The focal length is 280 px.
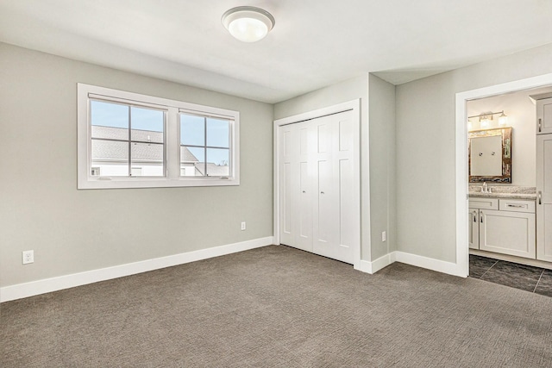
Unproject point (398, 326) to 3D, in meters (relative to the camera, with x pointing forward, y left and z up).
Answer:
(2.13, -0.93, -1.09)

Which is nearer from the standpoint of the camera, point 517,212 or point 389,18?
point 389,18

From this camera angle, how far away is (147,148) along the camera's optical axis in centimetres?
346

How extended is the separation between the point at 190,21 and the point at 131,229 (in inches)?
92.5

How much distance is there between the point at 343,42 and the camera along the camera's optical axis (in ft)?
8.50

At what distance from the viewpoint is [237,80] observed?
11.8ft

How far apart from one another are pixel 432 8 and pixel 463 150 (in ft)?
5.63

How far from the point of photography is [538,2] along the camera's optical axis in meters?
2.00

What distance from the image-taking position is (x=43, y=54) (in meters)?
2.75

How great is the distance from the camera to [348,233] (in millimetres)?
3641

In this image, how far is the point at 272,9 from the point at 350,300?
8.32 feet

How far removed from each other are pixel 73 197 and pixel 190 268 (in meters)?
1.50

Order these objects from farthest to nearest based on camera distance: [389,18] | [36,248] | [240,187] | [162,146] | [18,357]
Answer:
[240,187] > [162,146] > [36,248] > [389,18] > [18,357]

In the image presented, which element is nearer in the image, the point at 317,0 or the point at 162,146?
the point at 317,0

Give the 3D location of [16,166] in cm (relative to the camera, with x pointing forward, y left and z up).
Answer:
(262, 244, 16)

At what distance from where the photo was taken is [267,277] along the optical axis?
10.4 feet

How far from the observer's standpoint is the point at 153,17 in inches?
85.7

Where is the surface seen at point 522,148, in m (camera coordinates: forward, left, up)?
(4.06, -3.59, 0.52)

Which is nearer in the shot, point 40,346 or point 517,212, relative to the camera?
point 40,346

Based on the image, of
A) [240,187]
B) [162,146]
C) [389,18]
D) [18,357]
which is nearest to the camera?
[18,357]

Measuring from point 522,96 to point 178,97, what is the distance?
4886 millimetres

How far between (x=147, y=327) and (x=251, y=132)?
10.0 ft

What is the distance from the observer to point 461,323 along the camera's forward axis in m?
2.15
